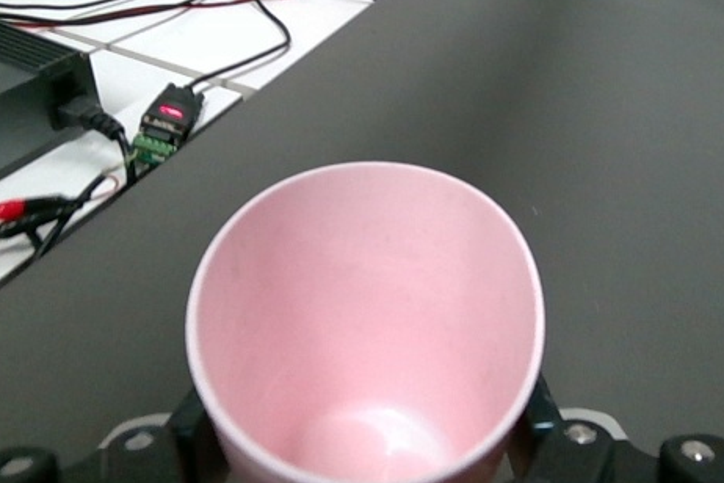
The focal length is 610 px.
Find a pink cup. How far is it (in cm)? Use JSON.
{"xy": [365, 314], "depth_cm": 16.0}
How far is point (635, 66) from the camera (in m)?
0.631
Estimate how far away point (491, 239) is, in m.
0.134
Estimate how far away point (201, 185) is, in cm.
41.1
